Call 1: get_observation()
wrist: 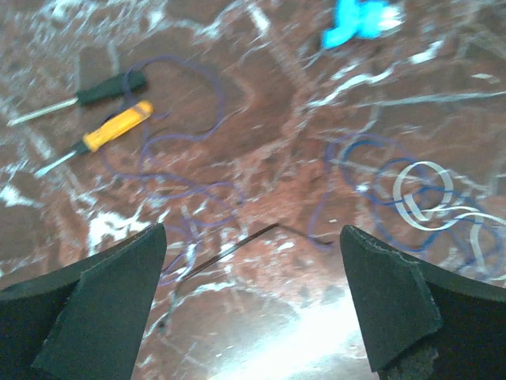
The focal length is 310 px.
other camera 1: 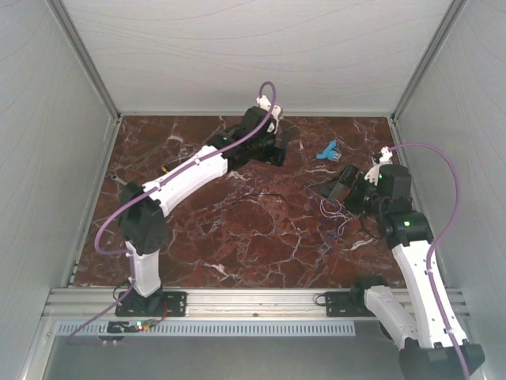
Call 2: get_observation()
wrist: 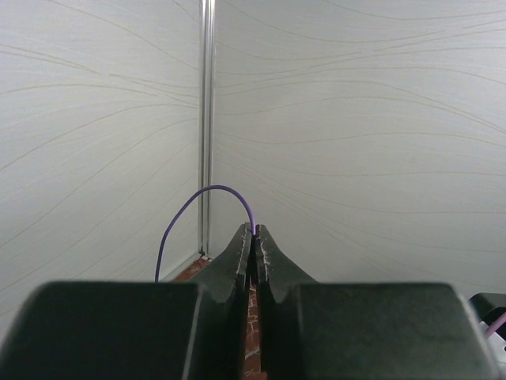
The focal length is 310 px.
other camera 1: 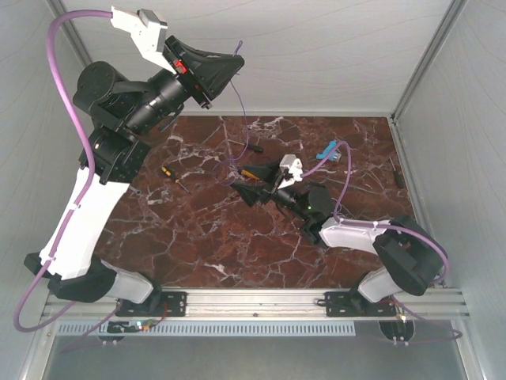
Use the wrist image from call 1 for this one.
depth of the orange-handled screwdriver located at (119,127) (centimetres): 31.8
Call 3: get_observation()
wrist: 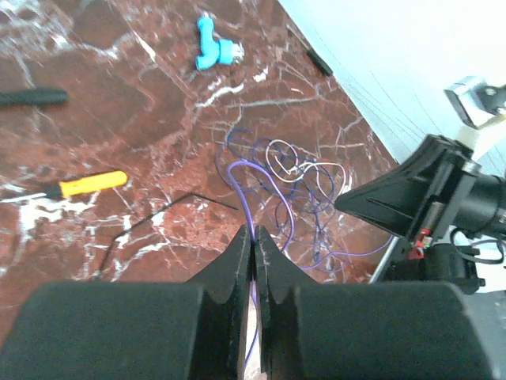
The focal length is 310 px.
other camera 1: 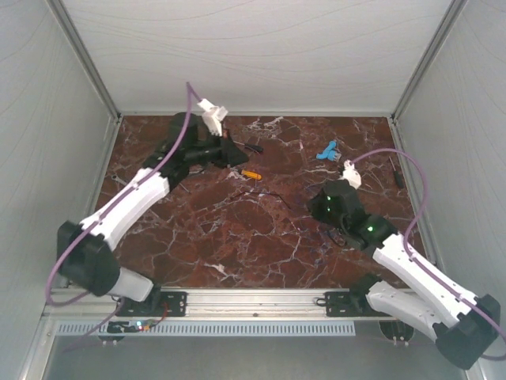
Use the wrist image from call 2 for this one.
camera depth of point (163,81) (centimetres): 73.4
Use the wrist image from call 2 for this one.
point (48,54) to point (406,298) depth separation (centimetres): 46.2
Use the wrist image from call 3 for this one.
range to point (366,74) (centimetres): 72.6
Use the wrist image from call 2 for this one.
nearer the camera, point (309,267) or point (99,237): point (99,237)
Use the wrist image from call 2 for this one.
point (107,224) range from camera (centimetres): 70.8
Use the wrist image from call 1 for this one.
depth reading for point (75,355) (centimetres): 7.4
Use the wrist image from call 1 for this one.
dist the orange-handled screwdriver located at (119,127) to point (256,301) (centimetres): 23.7
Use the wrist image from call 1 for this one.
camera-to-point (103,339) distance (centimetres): 8.5
